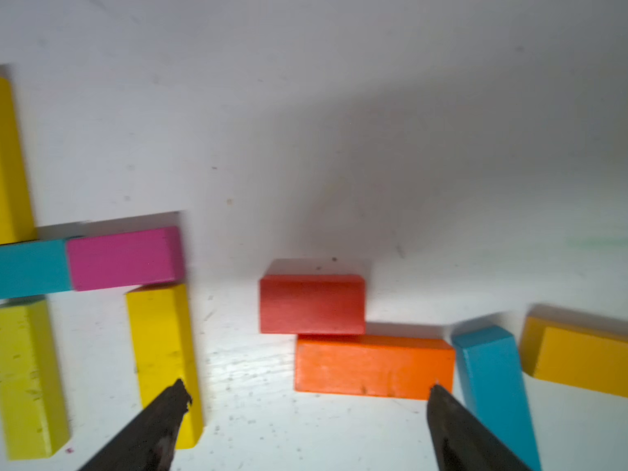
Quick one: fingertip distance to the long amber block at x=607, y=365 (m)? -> My estimate: 0.178 metres.
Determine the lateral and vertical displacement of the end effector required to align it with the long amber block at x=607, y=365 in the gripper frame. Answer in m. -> You'd move 0.169 metres to the right and 0.035 metres down.
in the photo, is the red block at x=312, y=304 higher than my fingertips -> Yep.
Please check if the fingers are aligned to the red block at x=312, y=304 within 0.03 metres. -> Yep
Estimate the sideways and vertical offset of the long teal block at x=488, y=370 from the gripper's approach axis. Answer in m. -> In the gripper's frame, pointing the fingers straight at the long teal block at x=488, y=370 calls for a shift of 0.107 metres to the right and 0.041 metres down.
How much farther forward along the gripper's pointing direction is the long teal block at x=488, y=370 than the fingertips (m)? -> Approximately 0.048 metres.
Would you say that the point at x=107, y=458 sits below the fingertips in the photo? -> Yep.
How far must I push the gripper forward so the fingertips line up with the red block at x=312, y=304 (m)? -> 0.062 metres along the approach axis.
